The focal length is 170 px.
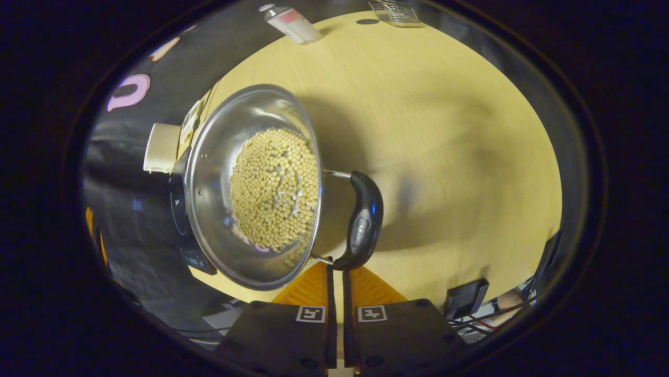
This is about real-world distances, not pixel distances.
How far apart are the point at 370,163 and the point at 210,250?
25.7 cm

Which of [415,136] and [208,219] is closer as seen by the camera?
[415,136]

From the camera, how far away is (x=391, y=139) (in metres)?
0.161

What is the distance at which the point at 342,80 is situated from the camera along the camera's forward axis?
0.590 feet

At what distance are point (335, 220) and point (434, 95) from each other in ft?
0.678

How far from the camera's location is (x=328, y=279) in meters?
0.103

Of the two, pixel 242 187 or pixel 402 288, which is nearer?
pixel 402 288

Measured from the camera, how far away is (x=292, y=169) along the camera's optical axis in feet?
0.655

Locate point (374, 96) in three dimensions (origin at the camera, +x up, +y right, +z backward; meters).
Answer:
(0.131, 0.047, -0.165)

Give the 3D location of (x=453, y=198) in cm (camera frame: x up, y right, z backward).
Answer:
(-0.7, 11.9, -13.8)

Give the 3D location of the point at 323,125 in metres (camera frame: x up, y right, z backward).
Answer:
(0.093, -0.015, -0.191)

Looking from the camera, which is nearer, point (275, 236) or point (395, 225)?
point (395, 225)

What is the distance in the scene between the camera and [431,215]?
147mm

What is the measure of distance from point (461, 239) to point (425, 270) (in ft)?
0.183

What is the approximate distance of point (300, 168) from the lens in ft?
0.641

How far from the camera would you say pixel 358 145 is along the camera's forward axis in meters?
0.175

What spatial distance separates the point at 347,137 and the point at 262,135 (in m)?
0.126

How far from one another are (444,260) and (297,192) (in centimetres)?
19.4

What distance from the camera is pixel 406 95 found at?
5.92 inches

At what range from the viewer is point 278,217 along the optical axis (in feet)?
0.678

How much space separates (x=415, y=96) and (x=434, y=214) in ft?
0.496
